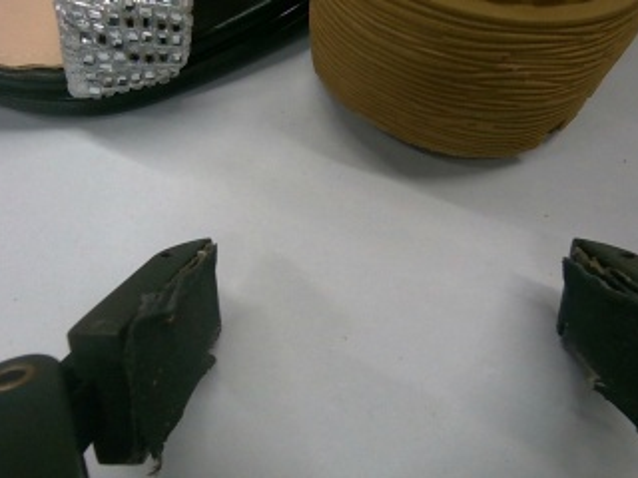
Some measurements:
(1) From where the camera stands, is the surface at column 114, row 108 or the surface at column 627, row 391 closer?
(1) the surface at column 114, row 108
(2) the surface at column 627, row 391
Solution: 2
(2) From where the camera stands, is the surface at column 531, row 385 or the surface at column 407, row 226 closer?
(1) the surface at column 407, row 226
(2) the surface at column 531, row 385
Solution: 2
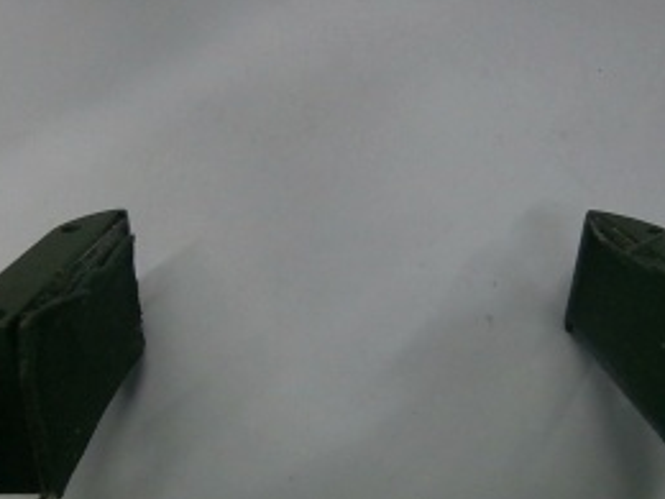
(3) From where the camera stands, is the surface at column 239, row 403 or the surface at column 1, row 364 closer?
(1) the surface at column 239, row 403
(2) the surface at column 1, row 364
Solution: 2
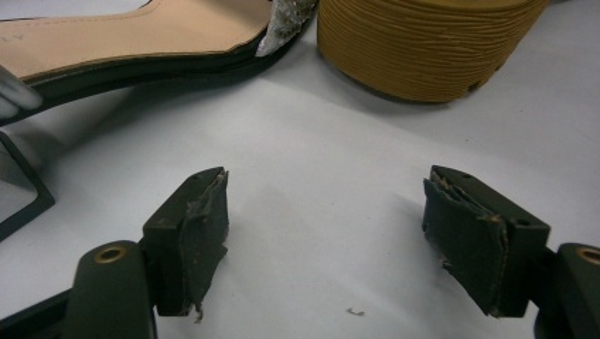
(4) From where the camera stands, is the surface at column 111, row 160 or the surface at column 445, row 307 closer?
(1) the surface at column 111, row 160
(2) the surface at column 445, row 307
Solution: 2
